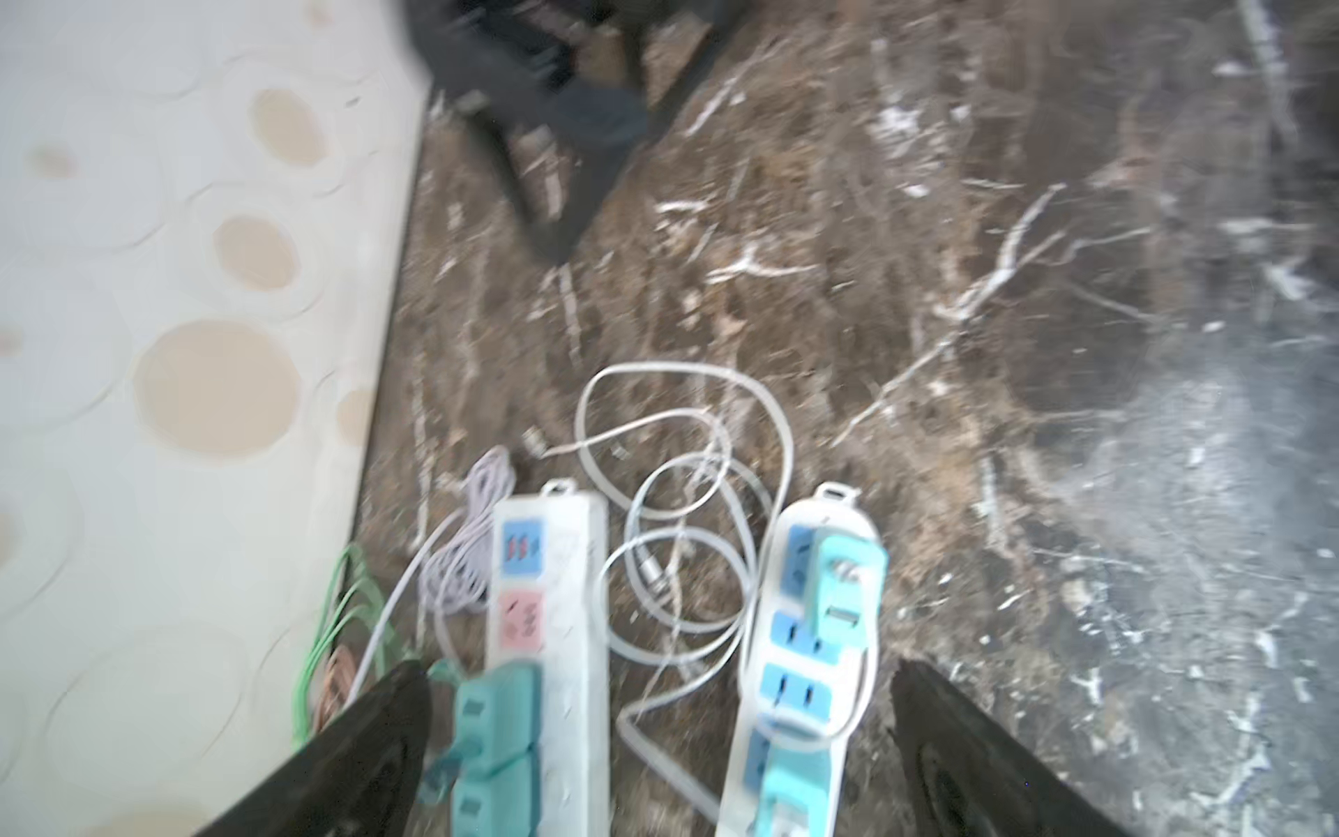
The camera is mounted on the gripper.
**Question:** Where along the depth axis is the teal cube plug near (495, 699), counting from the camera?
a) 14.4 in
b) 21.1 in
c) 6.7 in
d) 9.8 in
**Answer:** d) 9.8 in

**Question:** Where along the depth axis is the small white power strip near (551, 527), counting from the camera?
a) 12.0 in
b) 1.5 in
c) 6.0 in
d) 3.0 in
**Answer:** a) 12.0 in

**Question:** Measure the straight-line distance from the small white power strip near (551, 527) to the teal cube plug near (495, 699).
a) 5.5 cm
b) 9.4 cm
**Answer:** b) 9.4 cm

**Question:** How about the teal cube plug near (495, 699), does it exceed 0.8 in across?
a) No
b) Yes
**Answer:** b) Yes

